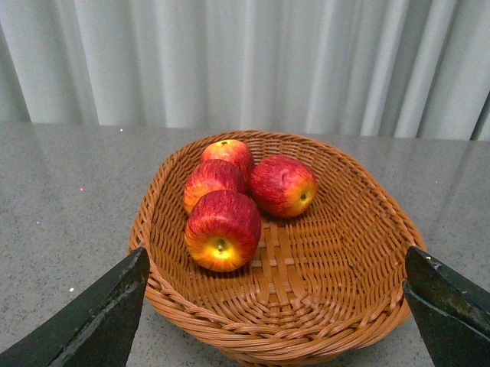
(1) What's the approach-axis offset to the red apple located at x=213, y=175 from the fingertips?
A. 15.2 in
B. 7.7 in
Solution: B
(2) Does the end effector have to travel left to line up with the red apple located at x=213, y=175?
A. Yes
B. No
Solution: A
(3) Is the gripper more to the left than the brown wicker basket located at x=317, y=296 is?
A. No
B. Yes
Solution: B
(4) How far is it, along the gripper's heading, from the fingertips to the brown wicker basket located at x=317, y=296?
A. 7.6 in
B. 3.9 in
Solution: B
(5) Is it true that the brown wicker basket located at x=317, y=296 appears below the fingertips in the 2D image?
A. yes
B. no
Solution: A
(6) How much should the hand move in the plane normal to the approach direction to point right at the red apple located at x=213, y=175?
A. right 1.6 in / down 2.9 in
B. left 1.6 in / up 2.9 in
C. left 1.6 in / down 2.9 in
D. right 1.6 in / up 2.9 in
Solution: C
